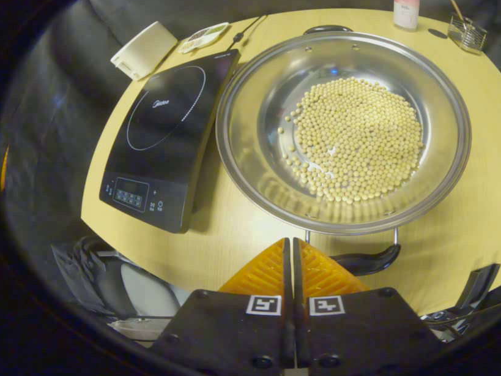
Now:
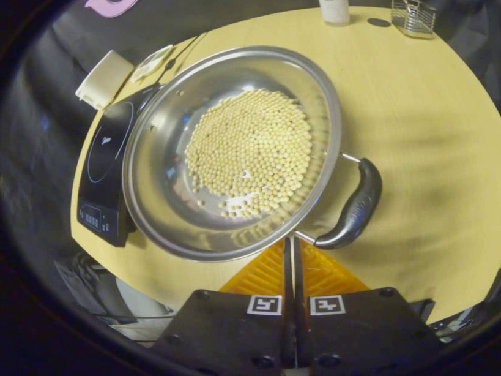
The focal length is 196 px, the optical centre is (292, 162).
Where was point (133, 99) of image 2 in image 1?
[198, 64]
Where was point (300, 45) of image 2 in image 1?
hidden
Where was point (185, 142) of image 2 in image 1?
[286, 109]
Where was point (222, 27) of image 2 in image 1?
[285, 13]
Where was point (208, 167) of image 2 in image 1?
[324, 136]
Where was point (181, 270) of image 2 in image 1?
hidden
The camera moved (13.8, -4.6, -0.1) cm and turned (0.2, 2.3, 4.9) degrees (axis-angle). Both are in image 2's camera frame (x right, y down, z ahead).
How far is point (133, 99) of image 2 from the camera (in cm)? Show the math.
Same point in image 1: (198, 64)
Lens distortion: too large to triangulate
Estimated depth ≈ 30.1 cm
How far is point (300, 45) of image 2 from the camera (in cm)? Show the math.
Same point in image 1: hidden, so can't triangulate
Estimated depth ≈ 33.4 cm
